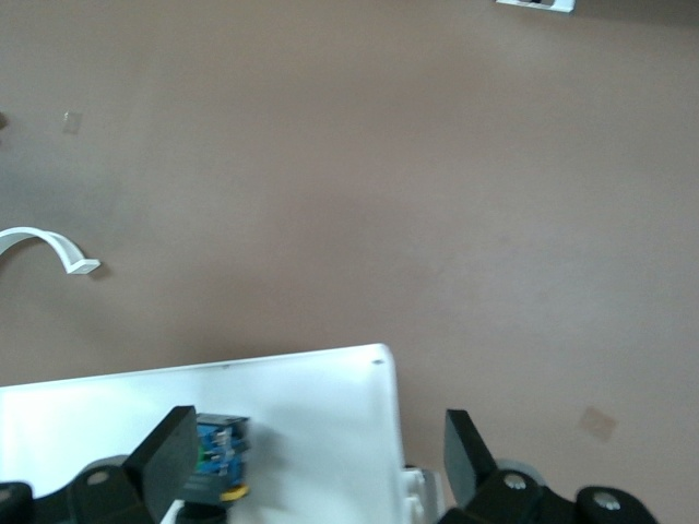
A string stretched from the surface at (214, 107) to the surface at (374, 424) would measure 16.9 inches.
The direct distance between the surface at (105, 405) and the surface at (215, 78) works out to 15.8 inches.
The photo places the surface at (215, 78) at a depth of 20.2 inches.
